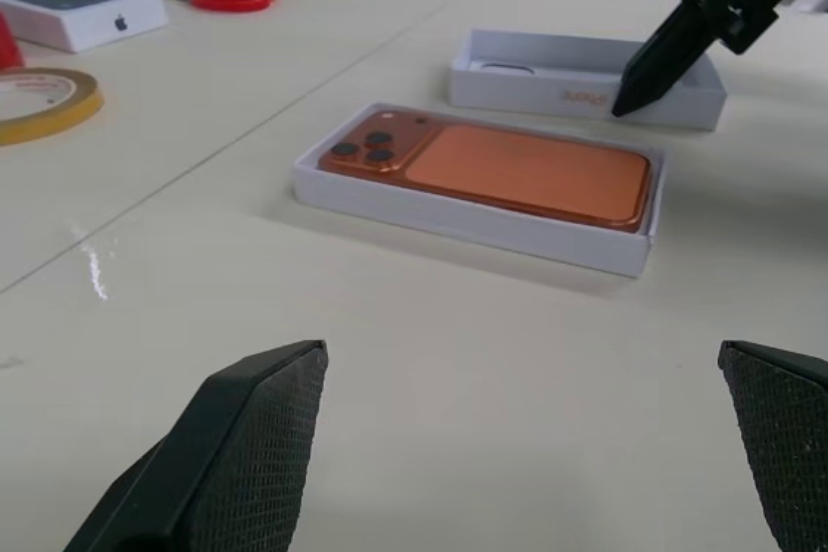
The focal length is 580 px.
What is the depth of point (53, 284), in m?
0.24
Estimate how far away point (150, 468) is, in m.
0.06
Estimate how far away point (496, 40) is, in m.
0.45
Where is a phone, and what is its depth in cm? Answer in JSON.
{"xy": [515, 170], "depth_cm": 28.3}
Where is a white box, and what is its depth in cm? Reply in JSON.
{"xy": [586, 246], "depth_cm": 25.1}
